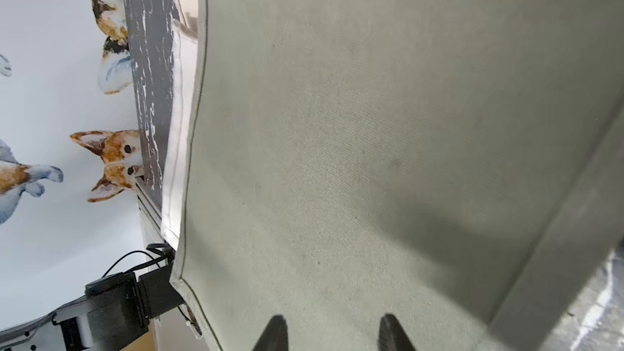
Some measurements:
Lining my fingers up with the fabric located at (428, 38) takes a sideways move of 3.2cm right.
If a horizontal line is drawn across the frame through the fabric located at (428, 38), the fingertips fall below it.
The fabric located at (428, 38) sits 10.4cm from the camera.
